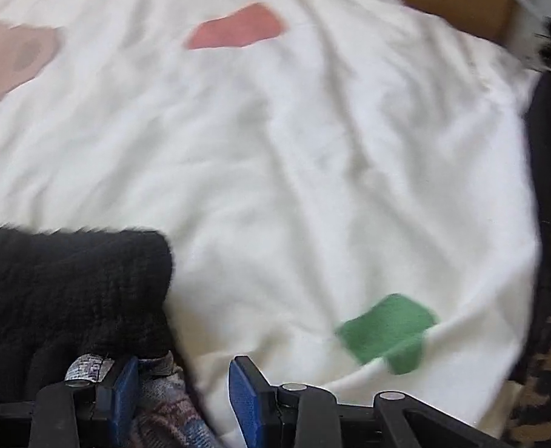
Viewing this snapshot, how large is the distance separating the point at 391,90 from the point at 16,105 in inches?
9.32

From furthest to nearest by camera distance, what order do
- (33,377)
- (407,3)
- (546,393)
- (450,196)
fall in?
(407,3)
(450,196)
(546,393)
(33,377)

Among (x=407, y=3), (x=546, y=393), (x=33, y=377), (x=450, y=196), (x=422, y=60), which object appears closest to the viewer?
(x=33, y=377)

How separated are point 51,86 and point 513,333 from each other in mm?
296

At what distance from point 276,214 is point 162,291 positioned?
0.083 meters

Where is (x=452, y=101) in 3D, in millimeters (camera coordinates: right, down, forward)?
(116, -79, 269)

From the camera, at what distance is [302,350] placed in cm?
17.5

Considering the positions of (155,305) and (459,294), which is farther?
(459,294)

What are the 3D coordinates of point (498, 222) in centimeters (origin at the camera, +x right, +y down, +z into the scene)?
(11.5, -0.3, 21.2)

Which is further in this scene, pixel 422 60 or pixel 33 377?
pixel 422 60

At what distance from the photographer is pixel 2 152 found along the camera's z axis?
0.740ft

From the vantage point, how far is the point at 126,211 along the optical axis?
0.208 m

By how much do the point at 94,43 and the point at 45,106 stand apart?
0.230ft

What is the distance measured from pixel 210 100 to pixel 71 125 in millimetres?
82

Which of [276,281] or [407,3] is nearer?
[276,281]

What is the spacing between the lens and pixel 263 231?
20.7 cm

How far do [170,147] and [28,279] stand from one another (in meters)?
0.119

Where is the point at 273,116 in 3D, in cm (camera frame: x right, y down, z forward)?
(0.0, -6.0, 25.1)

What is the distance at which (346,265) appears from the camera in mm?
199

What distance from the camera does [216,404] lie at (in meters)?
0.146

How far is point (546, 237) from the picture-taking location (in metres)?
0.189

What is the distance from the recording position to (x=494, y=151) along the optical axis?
24.3cm

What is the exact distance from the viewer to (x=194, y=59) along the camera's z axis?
28.0 cm
